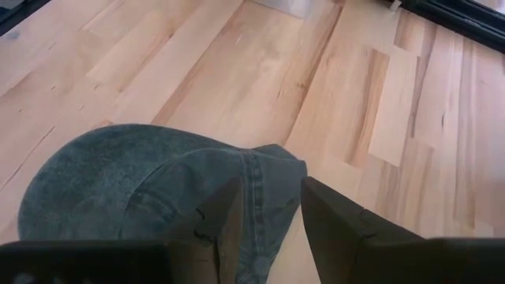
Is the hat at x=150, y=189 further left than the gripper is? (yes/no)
Yes.
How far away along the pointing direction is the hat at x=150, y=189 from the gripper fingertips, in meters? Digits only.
0.080
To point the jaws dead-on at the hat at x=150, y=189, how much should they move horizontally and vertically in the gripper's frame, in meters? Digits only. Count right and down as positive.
(-0.090, 0.049)
